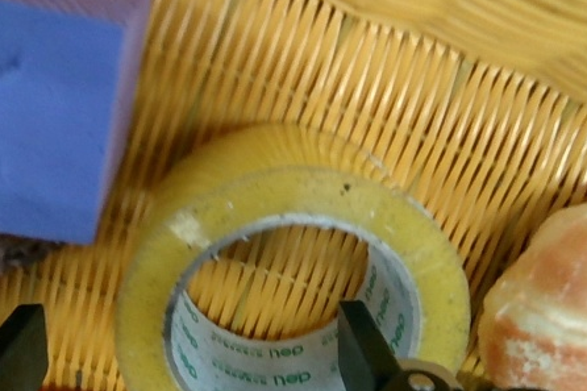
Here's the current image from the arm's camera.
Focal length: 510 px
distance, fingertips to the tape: 3.2 cm.
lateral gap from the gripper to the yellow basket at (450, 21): Right by 7.9 cm.
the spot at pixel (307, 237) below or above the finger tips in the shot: Above.
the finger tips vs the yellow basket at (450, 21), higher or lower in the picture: Lower.
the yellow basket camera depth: 15.5 cm.
